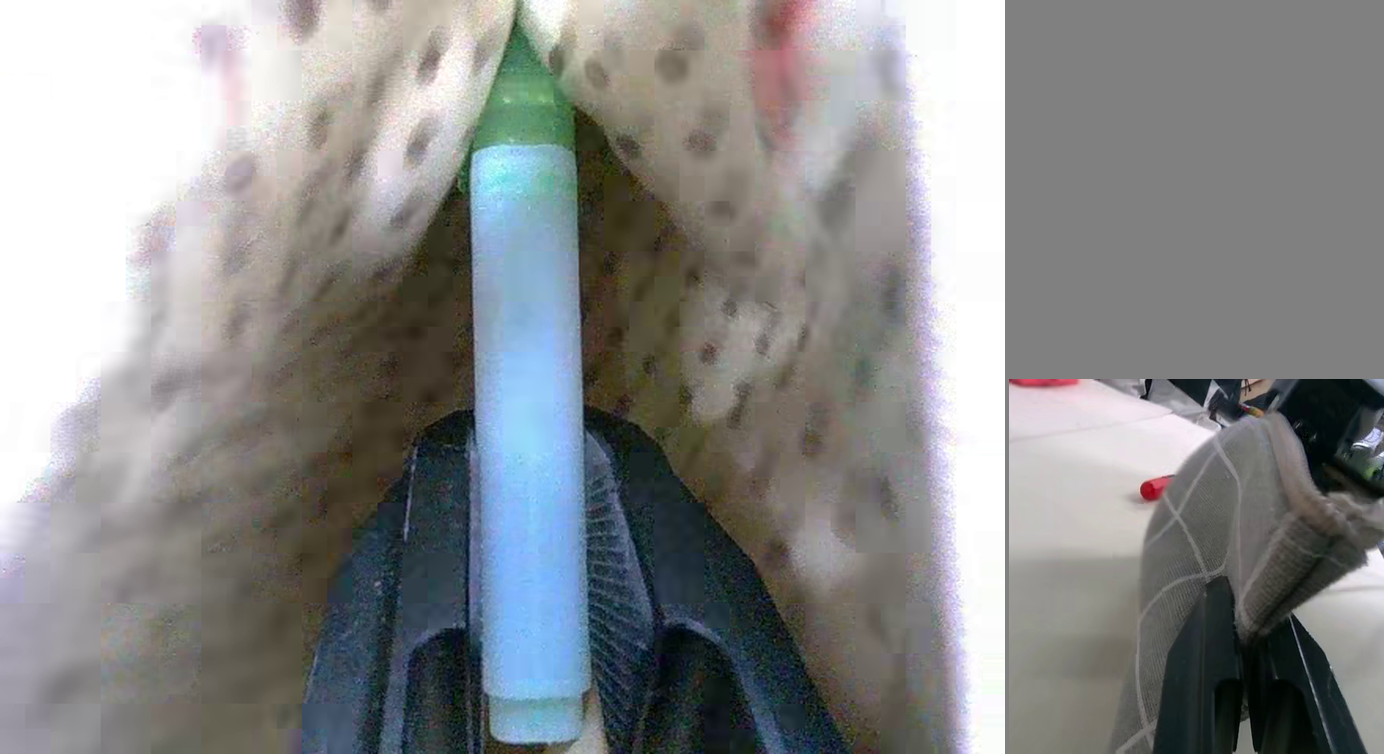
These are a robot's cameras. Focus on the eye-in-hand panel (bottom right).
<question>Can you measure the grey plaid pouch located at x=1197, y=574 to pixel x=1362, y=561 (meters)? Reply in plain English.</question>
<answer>Roughly 0.058 m in a straight line.</answer>
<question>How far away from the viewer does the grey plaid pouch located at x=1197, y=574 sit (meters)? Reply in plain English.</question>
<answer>0.106 m, roughly.</answer>
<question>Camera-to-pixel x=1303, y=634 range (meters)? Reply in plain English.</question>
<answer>Roughly 0.065 m from the viewpoint.</answer>
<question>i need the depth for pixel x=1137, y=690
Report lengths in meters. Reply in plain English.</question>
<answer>Depth: 0.099 m.</answer>
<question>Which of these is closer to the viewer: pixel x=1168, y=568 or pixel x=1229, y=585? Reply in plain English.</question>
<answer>Pixel x=1229, y=585 is nearer the lens.</answer>
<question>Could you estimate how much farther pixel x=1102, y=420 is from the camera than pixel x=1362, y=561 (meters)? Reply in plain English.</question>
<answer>I'd say 0.352 m.</answer>
